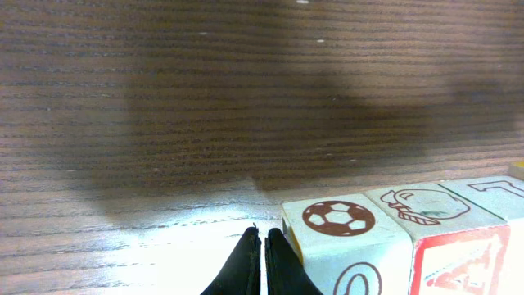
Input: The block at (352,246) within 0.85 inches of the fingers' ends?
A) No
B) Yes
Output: A
